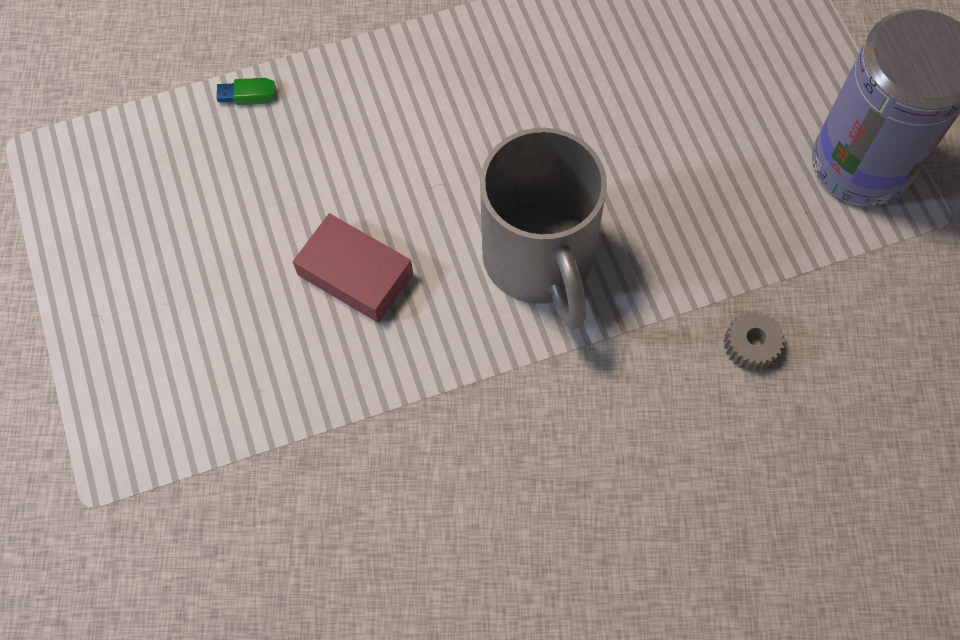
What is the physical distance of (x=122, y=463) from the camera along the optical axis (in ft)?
2.179

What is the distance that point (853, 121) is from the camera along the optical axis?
656 millimetres

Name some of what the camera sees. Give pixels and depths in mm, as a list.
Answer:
- mug (542, 201): 717 mm
- block (353, 267): 687 mm

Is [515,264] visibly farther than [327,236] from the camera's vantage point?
No

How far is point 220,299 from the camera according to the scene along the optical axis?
0.703 metres

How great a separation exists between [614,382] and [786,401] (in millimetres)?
103

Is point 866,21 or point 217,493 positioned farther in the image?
point 866,21

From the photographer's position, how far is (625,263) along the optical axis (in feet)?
2.323

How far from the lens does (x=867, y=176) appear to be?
0.685 meters

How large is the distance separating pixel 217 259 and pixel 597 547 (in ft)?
0.979

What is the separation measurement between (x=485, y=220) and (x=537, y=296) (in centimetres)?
7.1

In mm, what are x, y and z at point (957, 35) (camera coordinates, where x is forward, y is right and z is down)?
(623, 266, -158)

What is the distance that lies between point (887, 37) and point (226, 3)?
444 millimetres

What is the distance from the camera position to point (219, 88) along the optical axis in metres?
0.754

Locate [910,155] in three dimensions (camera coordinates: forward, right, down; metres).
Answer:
(0.658, 0.253, -0.097)

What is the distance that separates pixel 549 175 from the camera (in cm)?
68.5

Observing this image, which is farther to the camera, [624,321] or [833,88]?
[833,88]

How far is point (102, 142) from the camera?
2.453 feet
